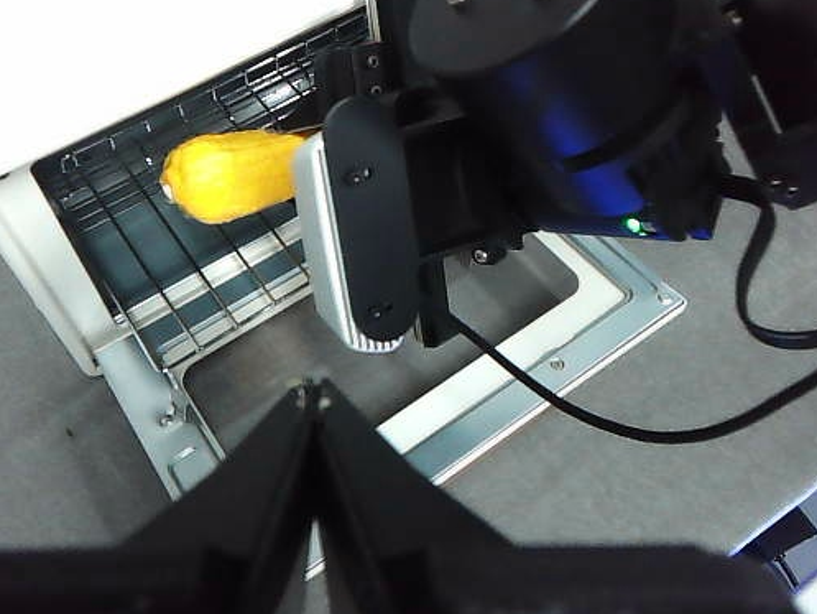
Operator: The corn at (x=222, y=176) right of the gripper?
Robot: no
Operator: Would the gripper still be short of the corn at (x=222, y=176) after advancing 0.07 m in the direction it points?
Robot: yes
